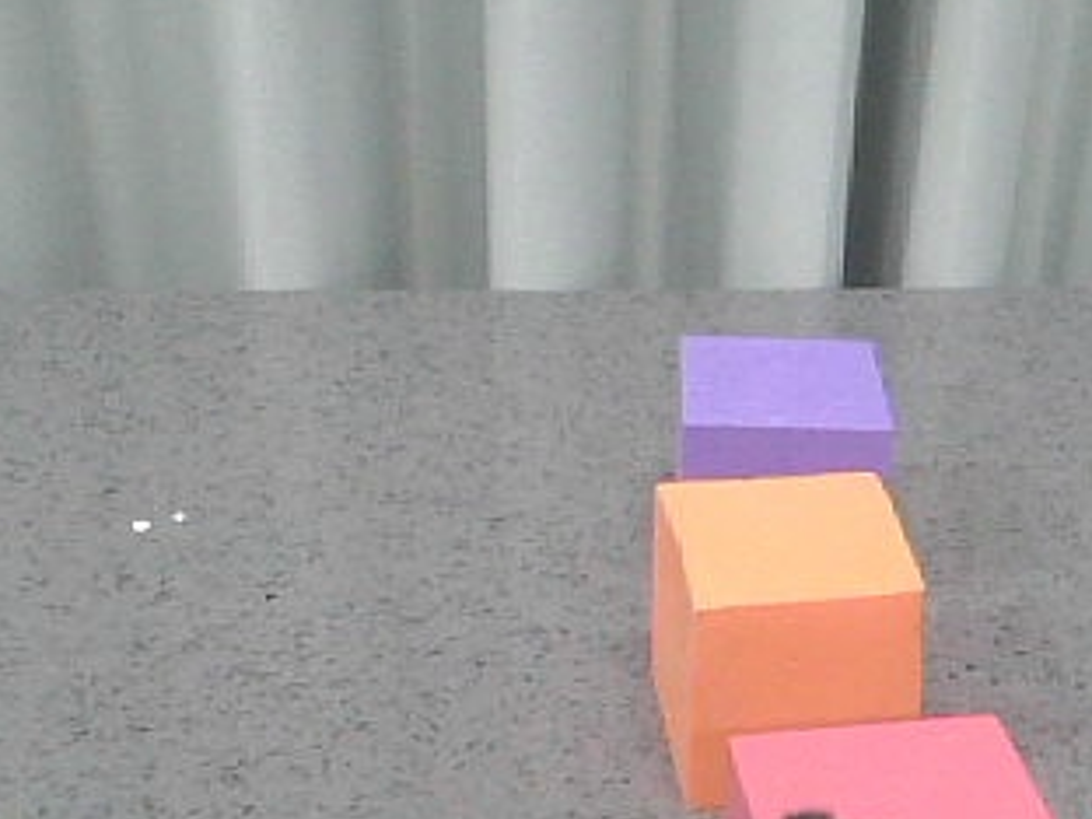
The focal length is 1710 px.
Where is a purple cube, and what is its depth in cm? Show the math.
Pixel: (775, 404)
Edges: (684, 407), (890, 407)
Span in pixels = 890 - 684 = 206 px
Physical span: about 6.0 cm
Depth = focal length * physical span / span in pixels = 1710 * 6.0 / 206 = 49.8 cm
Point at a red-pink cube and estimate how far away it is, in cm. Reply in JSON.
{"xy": [946, 785], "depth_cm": 34.9}
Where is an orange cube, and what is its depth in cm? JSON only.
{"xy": [789, 586], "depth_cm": 40.8}
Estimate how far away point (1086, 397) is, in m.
0.639
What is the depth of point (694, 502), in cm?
43.9
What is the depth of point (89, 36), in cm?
65.8
